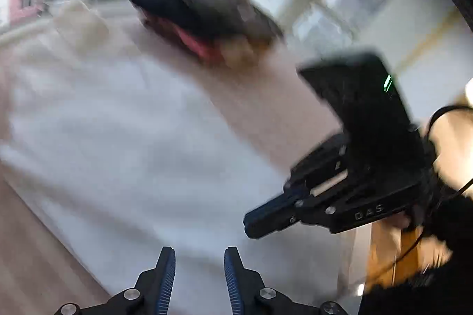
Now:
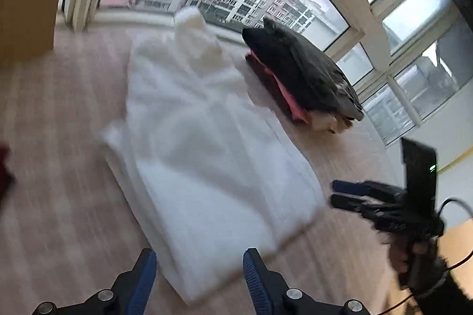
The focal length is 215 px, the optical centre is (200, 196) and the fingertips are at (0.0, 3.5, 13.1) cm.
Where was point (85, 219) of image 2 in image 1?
[6, 246]
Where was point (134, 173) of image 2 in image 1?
[35, 181]
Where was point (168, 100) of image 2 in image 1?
[55, 98]
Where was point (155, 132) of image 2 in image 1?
[48, 135]
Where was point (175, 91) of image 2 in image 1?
[60, 87]
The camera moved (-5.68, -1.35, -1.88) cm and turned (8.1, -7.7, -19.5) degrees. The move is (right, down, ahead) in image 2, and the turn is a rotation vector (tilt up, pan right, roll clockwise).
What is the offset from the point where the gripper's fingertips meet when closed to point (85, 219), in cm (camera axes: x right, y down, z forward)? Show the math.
Same point in image 1: (6, 246)
Lens distortion: too large to triangulate
Estimated depth ≈ 15.2 cm
Right of the camera ≈ -9.1 cm
Down from the camera ≈ 1.9 cm
From the fingertips = (right, down, depth) - fingertips = (-9.1, 1.9, 15.2) - (0.0, 3.5, 13.1) = (-9.1, -1.6, 2.1) cm
Is that point where the fingertips would close? no
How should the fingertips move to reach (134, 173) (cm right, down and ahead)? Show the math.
Same point in image 1: (35, 181)
Lens distortion: too large to triangulate
Estimated depth ≈ 17.6 cm
Right of the camera ≈ -5.6 cm
Down from the camera ≈ -1.9 cm
From the fingertips = (right, down, depth) - fingertips = (-5.6, -1.9, 17.6) - (0.0, 3.5, 13.1) = (-5.6, -5.4, 4.5) cm
Is that point where the fingertips would close? no
